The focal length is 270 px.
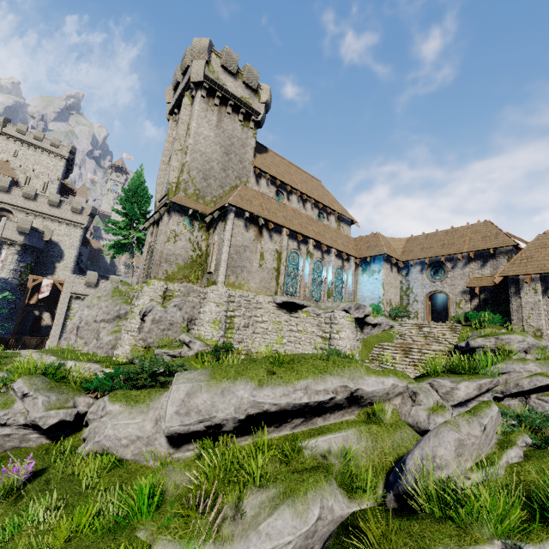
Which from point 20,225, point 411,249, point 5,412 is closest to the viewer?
point 5,412

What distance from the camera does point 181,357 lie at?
14.6m

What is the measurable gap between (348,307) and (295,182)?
16.1 meters

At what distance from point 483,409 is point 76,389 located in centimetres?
1142

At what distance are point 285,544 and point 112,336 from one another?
51.9ft

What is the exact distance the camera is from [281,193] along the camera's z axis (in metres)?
27.1

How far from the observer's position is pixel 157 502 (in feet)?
20.4

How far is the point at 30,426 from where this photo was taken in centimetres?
787

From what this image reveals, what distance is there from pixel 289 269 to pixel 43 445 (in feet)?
55.7

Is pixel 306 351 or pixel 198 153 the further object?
pixel 198 153

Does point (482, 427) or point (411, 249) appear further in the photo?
point (411, 249)

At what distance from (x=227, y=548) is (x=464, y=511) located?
14.0ft

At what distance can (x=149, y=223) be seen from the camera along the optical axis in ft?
76.7

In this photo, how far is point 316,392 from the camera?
24.4 ft

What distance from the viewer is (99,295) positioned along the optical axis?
24.4 meters

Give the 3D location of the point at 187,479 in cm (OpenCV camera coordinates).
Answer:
(-213, 502, 670)

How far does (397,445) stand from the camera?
6945 mm

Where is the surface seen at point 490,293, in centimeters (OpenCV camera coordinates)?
(1685, 151, 2144)

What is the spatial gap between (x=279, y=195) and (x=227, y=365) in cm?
2118

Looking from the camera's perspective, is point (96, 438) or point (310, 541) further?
point (96, 438)

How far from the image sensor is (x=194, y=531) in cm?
540

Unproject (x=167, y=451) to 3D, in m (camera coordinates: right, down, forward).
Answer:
(-2.92, 4.84, 7.50)

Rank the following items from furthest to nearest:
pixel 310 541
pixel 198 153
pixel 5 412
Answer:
pixel 198 153
pixel 5 412
pixel 310 541
